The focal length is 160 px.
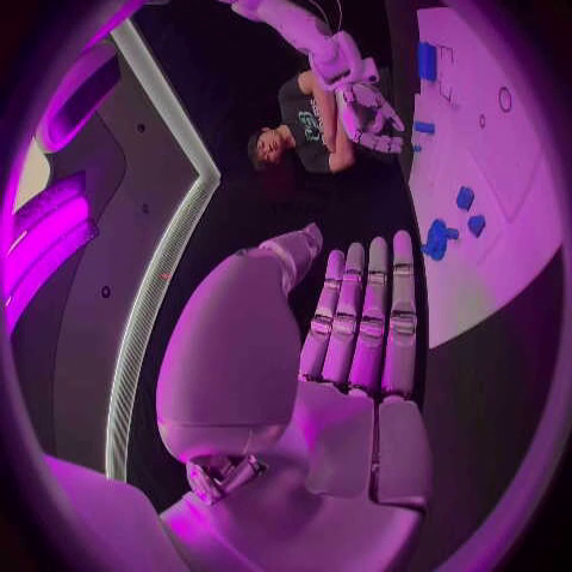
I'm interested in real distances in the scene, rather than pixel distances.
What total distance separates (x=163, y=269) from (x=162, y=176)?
0.741 meters

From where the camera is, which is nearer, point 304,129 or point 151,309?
point 304,129

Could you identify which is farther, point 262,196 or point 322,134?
point 262,196

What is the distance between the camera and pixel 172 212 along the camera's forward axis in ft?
4.301

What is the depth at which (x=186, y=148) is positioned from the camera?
1243 mm

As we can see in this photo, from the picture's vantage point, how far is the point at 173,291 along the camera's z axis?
4.259ft

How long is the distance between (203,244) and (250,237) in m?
0.546

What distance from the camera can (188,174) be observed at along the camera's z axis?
1.360 m

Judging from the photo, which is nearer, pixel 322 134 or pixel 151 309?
pixel 322 134

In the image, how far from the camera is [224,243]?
1.195 m

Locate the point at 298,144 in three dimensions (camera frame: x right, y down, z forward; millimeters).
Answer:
(68, -686, 834)

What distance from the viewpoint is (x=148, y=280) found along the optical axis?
120.4 cm

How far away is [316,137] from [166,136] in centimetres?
150.6

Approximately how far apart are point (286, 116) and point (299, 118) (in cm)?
9.4

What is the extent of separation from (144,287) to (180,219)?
0.649 metres

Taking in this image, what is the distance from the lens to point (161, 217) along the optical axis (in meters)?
1.234

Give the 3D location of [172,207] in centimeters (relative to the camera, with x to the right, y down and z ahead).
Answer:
(-115.4, -62.6, 130.1)

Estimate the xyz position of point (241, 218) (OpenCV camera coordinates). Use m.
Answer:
(-0.368, -0.431, 1.216)

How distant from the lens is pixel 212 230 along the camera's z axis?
1.327 m

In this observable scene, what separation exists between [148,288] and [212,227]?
0.811m

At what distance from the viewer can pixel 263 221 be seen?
1.100 meters
